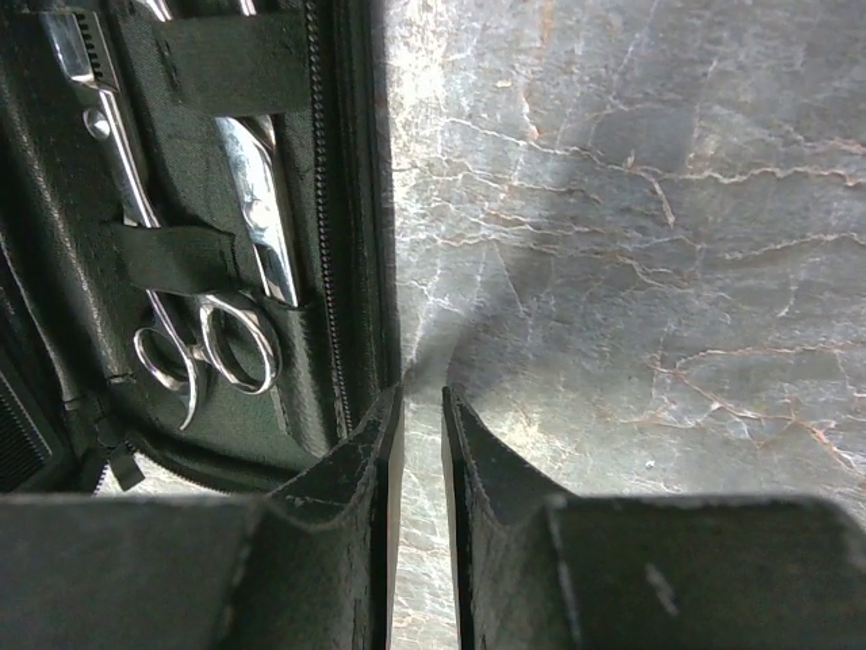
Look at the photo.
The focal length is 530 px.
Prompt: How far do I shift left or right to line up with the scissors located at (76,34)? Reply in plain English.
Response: Centering the tool tip on the scissors located at (76,34) calls for a sideways translation of 77 mm to the left.

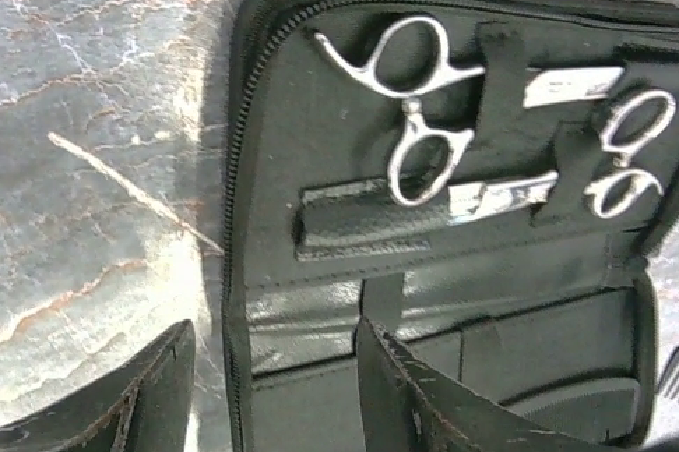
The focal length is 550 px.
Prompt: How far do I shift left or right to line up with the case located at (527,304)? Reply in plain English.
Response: Centering the tool tip on the case located at (527,304) calls for a sideways translation of 111 mm to the right.

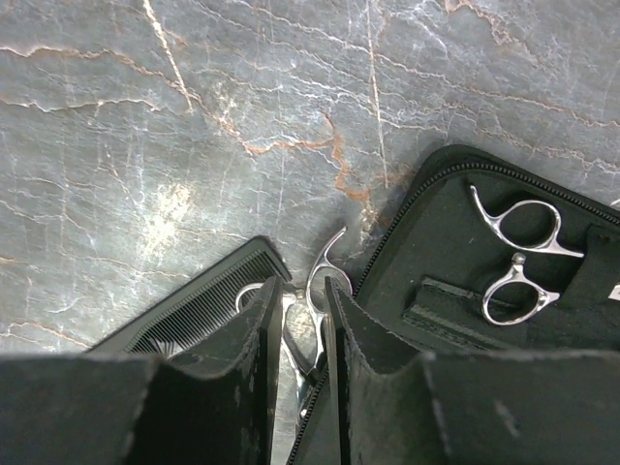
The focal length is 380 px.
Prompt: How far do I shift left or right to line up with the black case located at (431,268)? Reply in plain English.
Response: Centering the tool tip on the black case located at (431,268) calls for a sideways translation of 57 mm to the right.

